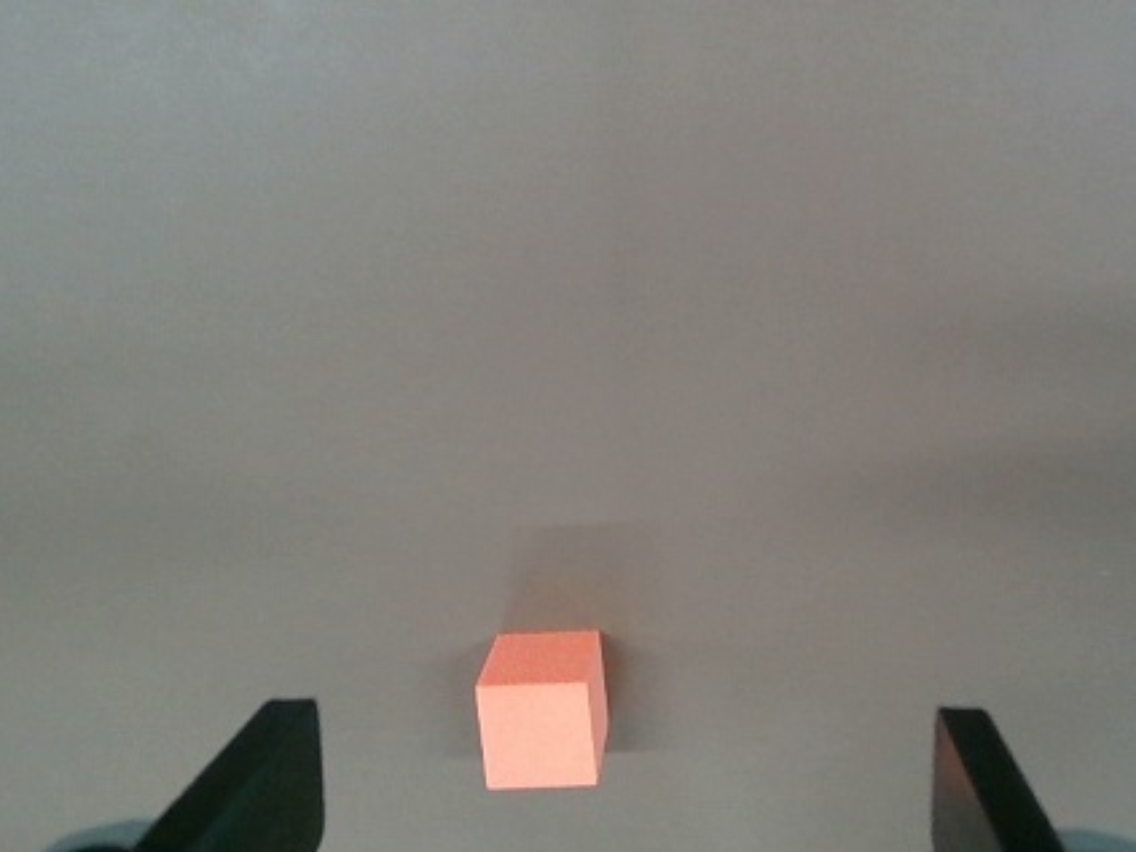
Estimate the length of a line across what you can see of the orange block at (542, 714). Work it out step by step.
Physical span ≈ 8.3 cm
Edge pixels: (540, 634), (545, 789)
Span in pixels = √((545 - 540)² + (789 - 634)²) = 155 px
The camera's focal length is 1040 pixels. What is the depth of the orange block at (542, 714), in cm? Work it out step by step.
Distance = focal length · physical span / span in pixels = 1040 · 8.3 / 155 = 55.7 cm
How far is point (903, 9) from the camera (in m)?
0.524
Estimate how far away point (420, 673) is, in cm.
61.1
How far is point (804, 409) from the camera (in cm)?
57.2
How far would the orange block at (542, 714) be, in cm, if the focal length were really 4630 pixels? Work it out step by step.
Distance = focal length · physical span / span in pixels = 4630 · 8.3 / 155 = 247.9 cm
